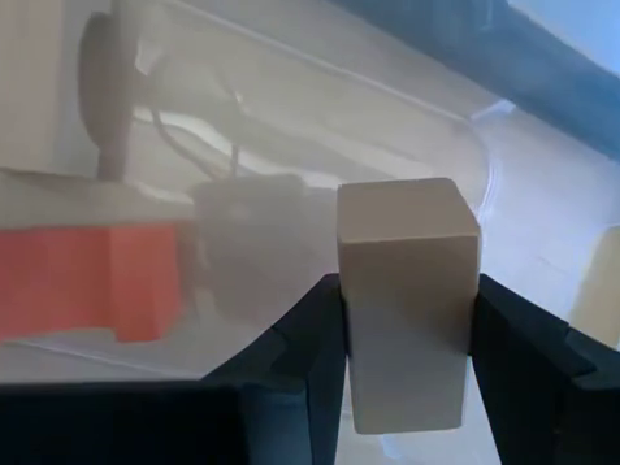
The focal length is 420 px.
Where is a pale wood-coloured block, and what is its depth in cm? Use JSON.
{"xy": [14, 35], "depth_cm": 10.1}
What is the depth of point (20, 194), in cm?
12.9
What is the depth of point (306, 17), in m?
0.144
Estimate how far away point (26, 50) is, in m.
0.101
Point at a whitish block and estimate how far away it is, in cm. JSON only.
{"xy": [407, 226], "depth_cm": 9.0}
